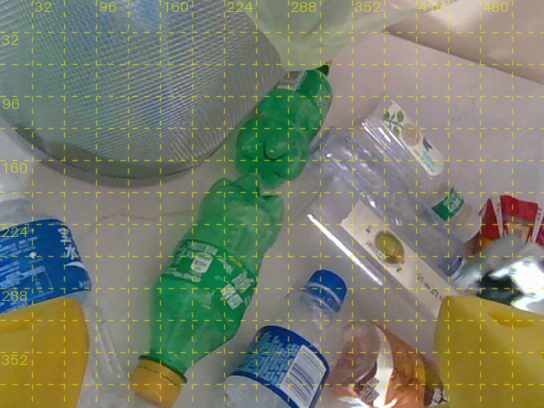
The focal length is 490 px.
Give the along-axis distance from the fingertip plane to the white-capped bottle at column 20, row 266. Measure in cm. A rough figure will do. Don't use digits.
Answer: Fourteen centimetres.
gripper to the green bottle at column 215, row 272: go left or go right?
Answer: Left.
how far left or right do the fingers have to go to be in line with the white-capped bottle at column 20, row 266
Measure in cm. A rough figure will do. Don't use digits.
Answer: Thirteen centimetres left.
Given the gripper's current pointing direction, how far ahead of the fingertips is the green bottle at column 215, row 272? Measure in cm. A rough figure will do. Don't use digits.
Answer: Seventeen centimetres.
